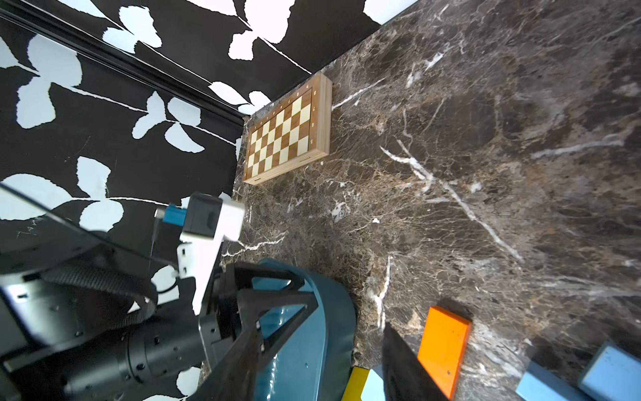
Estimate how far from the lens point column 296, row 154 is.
35.8cm
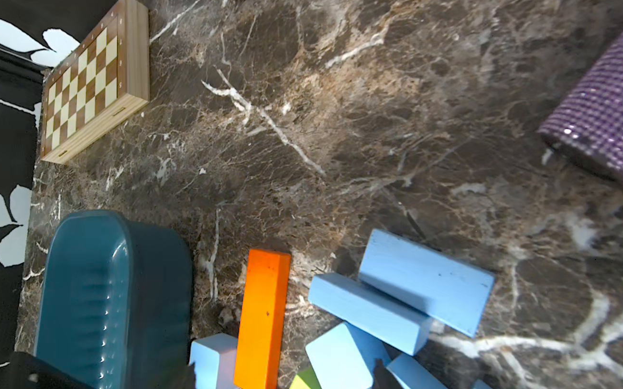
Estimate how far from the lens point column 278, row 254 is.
21.8cm
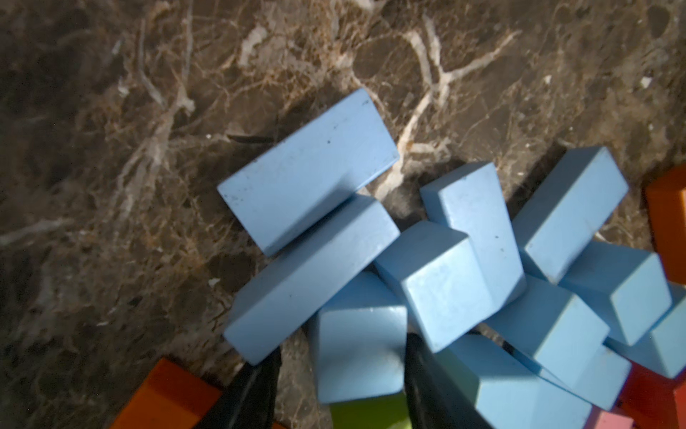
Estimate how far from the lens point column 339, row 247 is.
7.6cm
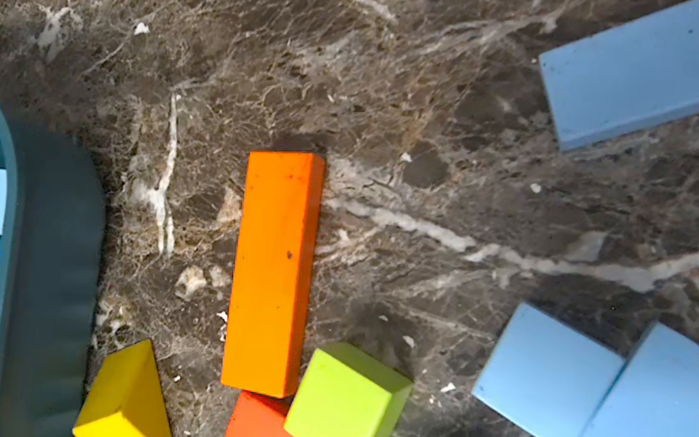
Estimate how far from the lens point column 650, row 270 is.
19.4cm
